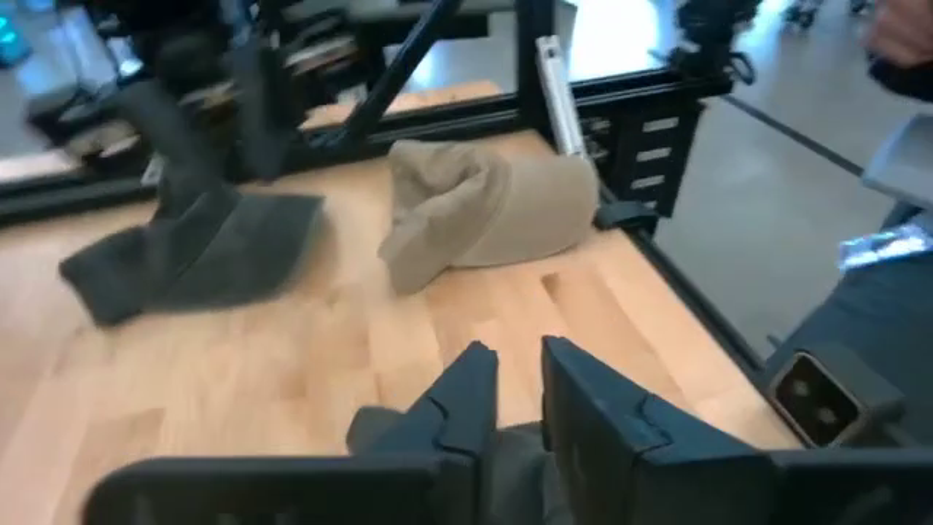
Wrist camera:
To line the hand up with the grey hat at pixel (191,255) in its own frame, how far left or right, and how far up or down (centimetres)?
24 centimetres to the left, 7 centimetres down.

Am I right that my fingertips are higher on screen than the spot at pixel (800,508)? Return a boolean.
True.

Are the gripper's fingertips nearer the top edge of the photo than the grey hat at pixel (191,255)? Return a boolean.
False.

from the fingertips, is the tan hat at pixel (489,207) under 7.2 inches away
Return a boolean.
False

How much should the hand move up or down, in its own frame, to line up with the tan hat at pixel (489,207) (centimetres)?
3 centimetres down.

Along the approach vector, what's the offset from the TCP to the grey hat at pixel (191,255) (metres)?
0.26 metres.

